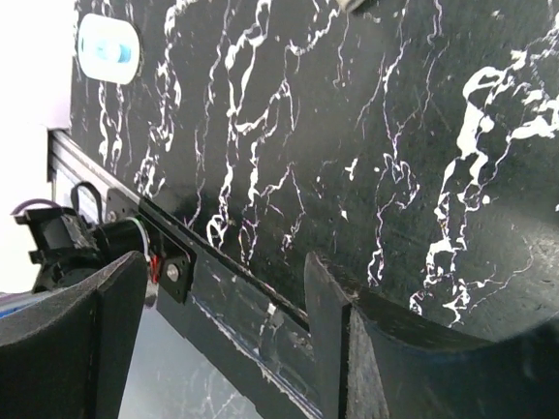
1. Please verify whether the lens is less than 5.1 cm from the spot at 403,323. (Y/N)
N
2. Which of the spot at 537,186 and the spot at 307,288 is at the front, depth-wise?
the spot at 307,288
3. For this image, is the spot at 455,19 less than 50 cm away from the camera? (Y/N)
Y
